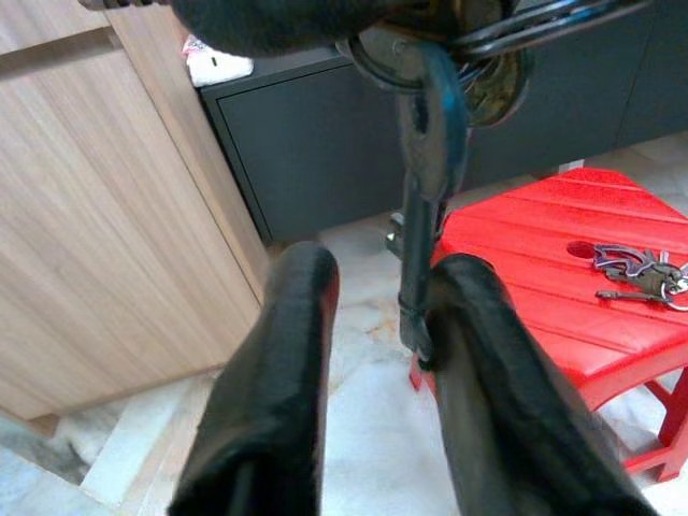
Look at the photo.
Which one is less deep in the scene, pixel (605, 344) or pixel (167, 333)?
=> Pixel (605, 344).
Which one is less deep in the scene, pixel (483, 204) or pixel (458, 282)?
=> Pixel (458, 282).
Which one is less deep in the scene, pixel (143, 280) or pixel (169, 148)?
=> Pixel (169, 148).
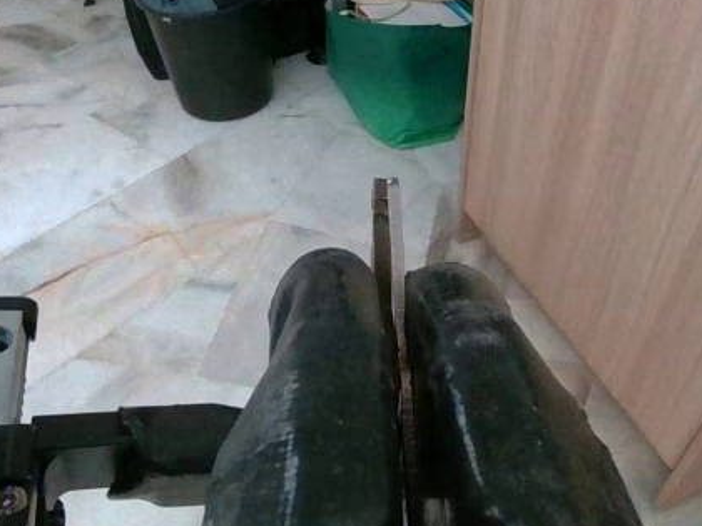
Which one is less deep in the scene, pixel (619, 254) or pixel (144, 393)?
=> Pixel (619, 254).
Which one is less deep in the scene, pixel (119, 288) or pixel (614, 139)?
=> Pixel (614, 139).
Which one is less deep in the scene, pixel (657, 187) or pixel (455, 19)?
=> Pixel (657, 187).
